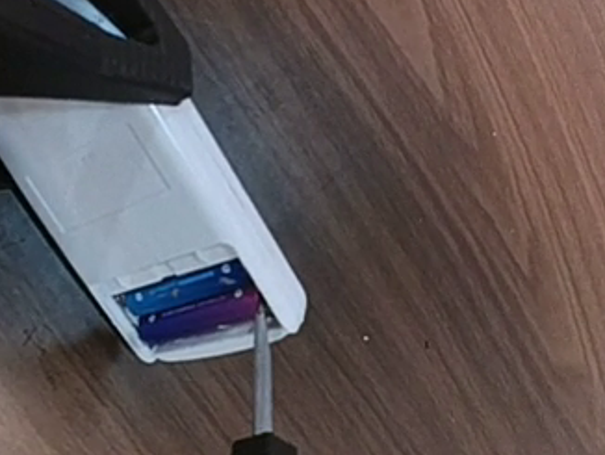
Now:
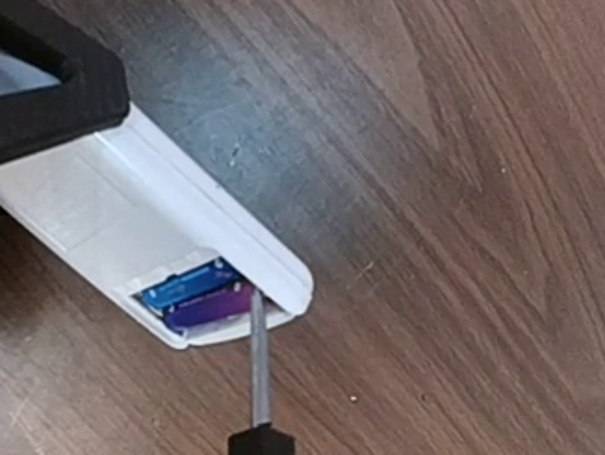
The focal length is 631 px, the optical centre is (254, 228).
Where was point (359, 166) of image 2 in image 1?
[379, 110]
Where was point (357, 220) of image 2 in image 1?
[376, 159]
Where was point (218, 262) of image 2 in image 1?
moved
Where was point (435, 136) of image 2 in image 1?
[440, 94]
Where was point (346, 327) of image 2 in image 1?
[362, 263]
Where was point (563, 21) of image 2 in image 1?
[540, 14]
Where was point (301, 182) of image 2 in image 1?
[330, 117]
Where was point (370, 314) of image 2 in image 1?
[384, 253]
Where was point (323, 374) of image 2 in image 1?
[341, 310]
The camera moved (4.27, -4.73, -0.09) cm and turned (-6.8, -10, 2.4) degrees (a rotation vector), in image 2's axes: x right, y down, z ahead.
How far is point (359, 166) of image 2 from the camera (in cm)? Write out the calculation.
Match in image 1: (379, 110)
Lens distortion: small
Corrected for the turn = (379, 110) rotated by (6.8, 10, -2.4) degrees = (498, 14)
Shift in y = 14 − 166 = -152 px
Pixels from centre = 14 − 228 = -214 px
Depth = (focal length × move down − pixels from centre × move ahead) / shift = (631 × (-4.73) − (-214) × (-0.09)) / (-152) = (-2984.63 − 19.26) / (-152) = -3003.89 / (-152) = 19.8 cm
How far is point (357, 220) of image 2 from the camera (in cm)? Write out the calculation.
Match in image 1: (376, 159)
Lens distortion: small
Corrected for the turn = (376, 159) rotated by (6.8, 10, -2.4) degrees = (495, 68)
Shift in y = 68 − 220 = -152 px
Pixels from centre = 68 − 228 = -160 px
Depth = (focal length × move down − pixels from centre × move ahead) / shift = (631 × (-4.73) − (-160) × (-0.09)) / (-152) = (-2984.63 − 14.4) / (-152) = -2999.03 / (-152) = 19.7 cm
